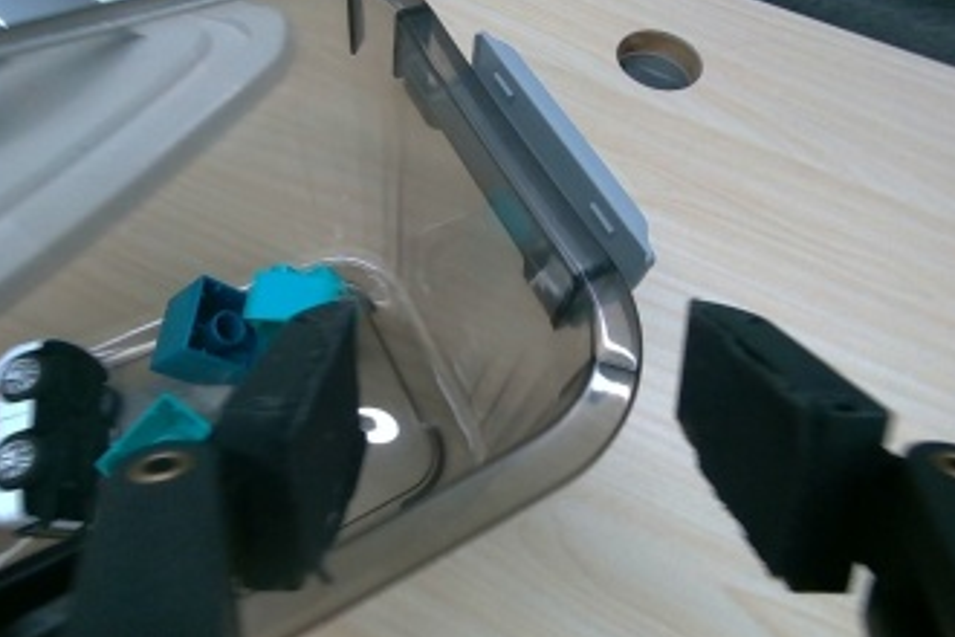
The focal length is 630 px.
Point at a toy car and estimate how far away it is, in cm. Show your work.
Pixel: (33, 418)
Edge pixels: (6, 524), (52, 338)
Size in the image = sqrt((52 - 6)^2 + (524 - 338)^2) = 192 px
Physical size ≈ 6.0 cm
Distance from the camera = focal length * physical size / size in the image = 630 * 6.0 / 192 = 19.7 cm
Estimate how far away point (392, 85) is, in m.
0.196
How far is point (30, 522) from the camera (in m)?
0.191
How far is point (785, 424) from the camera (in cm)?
7.3
